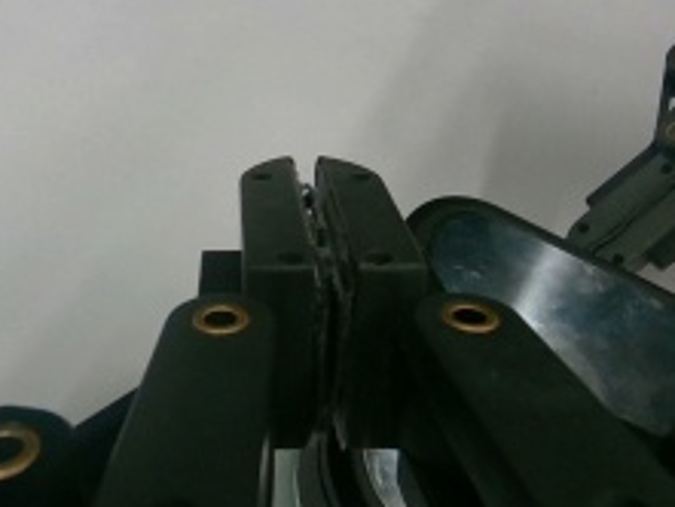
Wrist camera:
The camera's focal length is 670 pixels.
Give me the depth of the point at (594,117). (Unit: inches) Round it.
approx. 12 inches
Tell me the distance between the point at (132,282) and the point at (160,441). (Unit: inches) Round it.
approx. 6 inches
What's the as-the-crow-flies distance from the point at (481,407) to the point at (35,47)? (Unit: inches) Round it.
approx. 9 inches
Report the depth value at the point at (35,47). (Unit: inches) Round it.
approx. 9 inches
depth of the point at (132,282)
(Unit: inches) Round it.
approx. 8 inches
Let me know the depth of the point at (532,135). (Unit: inches) Round it.
approx. 12 inches
Please report the distance between the lens and the point at (160,441). (Unit: inches) Round it.
approx. 2 inches
